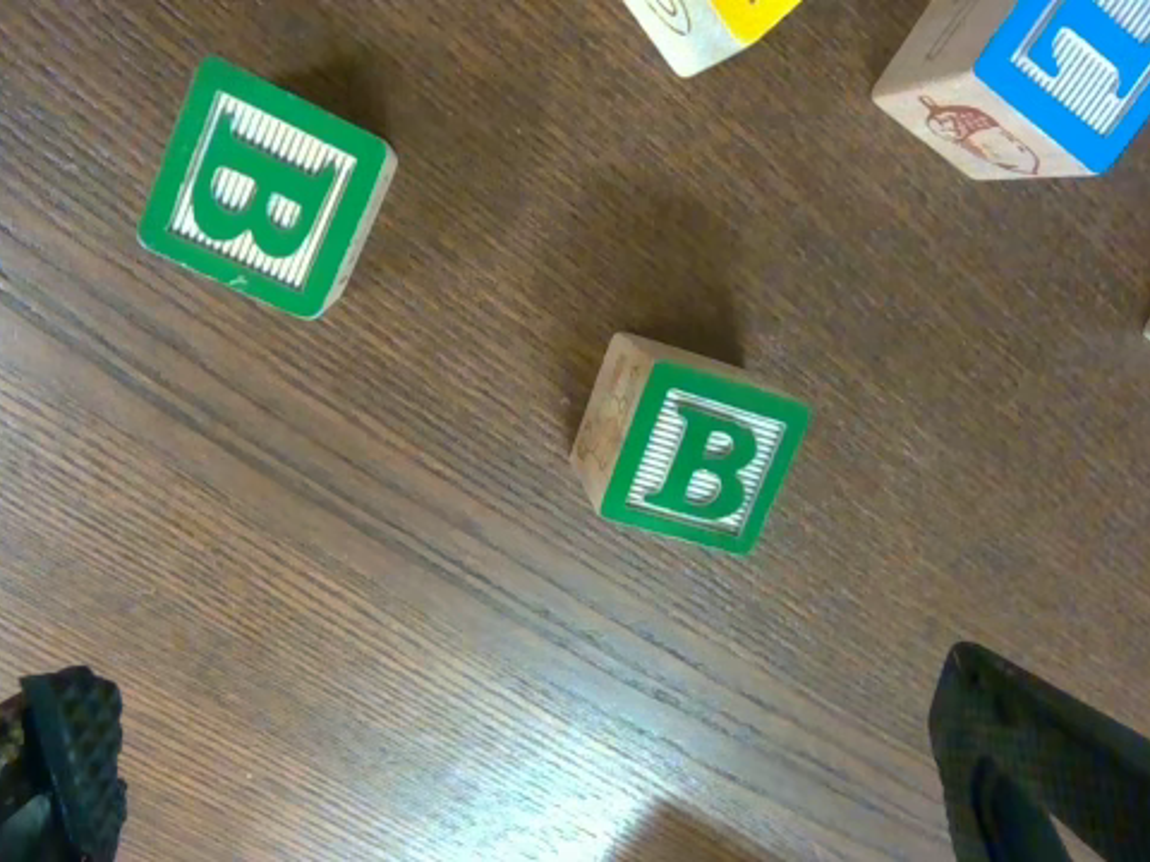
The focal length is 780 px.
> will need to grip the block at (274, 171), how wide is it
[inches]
approximately 1.2 in
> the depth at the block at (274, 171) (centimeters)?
approximately 11.7 cm
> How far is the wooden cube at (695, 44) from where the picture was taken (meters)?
approximately 0.133 m
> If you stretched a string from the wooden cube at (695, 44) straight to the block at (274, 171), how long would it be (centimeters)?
approximately 7.5 cm
